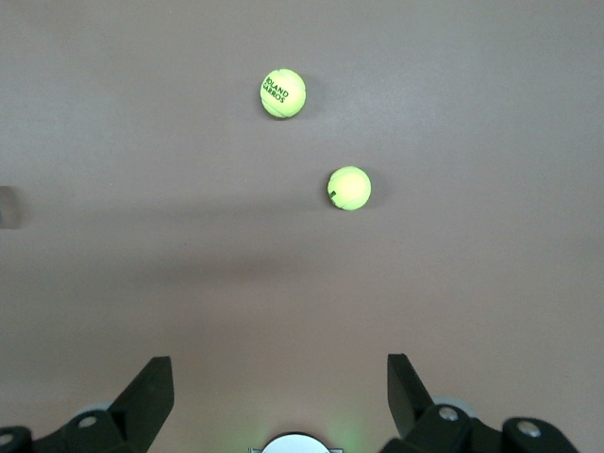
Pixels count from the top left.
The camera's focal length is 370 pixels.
What's the actual width across the yellow-green tennis ball near x=281, y=89?
Options: 2.3 centimetres | 6.5 centimetres | 3.9 centimetres | 1.4 centimetres
6.5 centimetres
Depth reading at the yellow-green tennis ball near x=281, y=89?
Options: 52.0 centimetres | 98.1 centimetres
52.0 centimetres
